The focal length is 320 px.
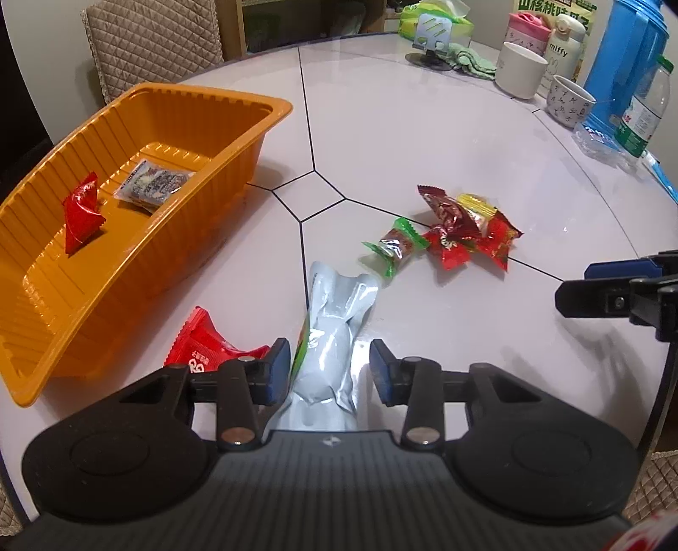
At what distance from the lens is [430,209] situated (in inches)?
10.02

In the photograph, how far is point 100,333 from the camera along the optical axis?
0.15 meters

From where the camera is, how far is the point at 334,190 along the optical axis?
0.26 metres

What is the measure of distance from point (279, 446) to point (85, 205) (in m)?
0.28

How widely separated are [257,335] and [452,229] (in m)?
0.15

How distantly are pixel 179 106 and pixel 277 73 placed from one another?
21.2 cm

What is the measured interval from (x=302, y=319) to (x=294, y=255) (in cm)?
5.0

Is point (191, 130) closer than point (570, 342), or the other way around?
point (570, 342)

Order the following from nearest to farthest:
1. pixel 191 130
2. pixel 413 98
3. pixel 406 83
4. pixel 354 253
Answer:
pixel 354 253 → pixel 191 130 → pixel 413 98 → pixel 406 83

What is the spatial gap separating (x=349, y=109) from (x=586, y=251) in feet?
1.01

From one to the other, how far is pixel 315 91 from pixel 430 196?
9.76 inches

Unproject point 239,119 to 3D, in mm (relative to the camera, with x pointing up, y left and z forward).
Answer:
(127, 79, 240)

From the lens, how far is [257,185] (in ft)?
0.87

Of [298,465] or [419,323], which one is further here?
[419,323]

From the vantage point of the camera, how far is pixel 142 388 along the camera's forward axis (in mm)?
75

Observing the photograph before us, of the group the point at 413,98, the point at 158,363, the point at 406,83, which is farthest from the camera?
the point at 406,83

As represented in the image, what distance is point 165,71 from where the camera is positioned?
78.6 cm

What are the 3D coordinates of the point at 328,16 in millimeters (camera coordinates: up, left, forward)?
(1153, 16, 1110)

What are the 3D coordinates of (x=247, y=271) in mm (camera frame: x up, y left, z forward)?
(-2, 59, 216)

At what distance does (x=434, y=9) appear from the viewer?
47.3 centimetres

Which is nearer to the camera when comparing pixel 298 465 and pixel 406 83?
pixel 298 465

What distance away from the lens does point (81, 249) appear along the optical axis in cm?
21.9

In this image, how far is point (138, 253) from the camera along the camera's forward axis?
154 millimetres
